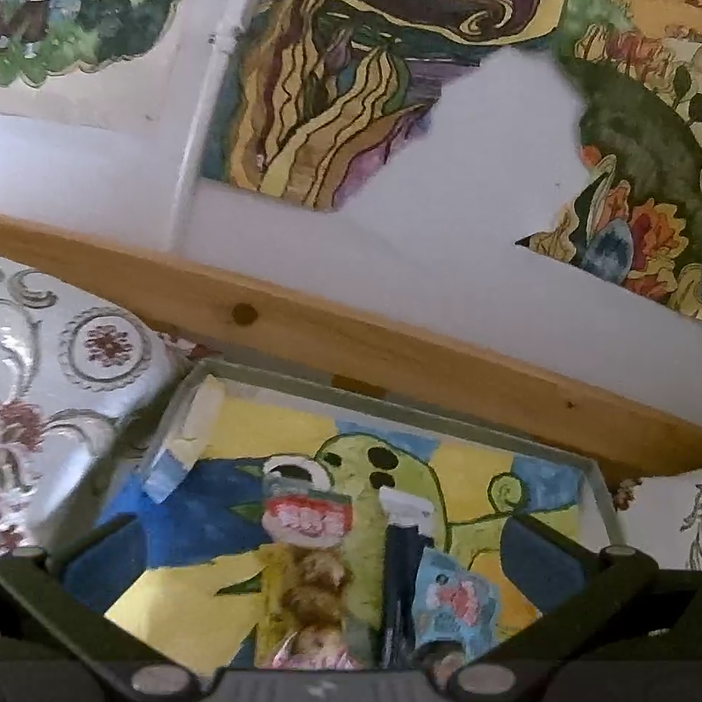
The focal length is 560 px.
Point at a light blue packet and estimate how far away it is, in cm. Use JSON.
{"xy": [450, 594], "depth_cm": 32.2}
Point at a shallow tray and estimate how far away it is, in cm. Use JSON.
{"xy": [603, 501], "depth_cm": 41.6}
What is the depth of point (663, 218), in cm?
43.9
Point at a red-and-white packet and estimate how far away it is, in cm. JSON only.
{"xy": [308, 519], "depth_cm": 34.2}
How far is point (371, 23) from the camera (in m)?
0.40
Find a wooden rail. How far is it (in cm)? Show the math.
Pixel: (319, 328)
Opposite edges: (315, 369), (337, 303)
Size in the image = √((337 - 315)² + (369 - 303)²) = 70 px
Physical size ≈ 5.7 cm
Distance from the camera = focal length · physical size / size in the image = 560 · 5.7 / 70 = 45.6 cm
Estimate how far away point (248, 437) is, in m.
0.42
